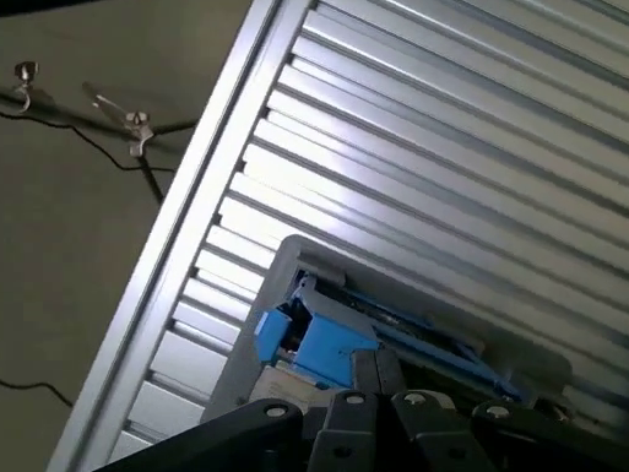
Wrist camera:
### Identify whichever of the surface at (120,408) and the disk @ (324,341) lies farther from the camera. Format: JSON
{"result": "surface at (120,408)"}

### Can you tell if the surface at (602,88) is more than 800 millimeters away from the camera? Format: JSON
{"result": false}

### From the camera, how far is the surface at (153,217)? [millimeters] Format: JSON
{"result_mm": 1197}

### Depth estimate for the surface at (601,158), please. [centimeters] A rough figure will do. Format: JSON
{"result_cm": 32}

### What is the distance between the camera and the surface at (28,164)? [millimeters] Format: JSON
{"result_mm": 1213}

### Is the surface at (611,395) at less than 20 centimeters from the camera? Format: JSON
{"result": false}

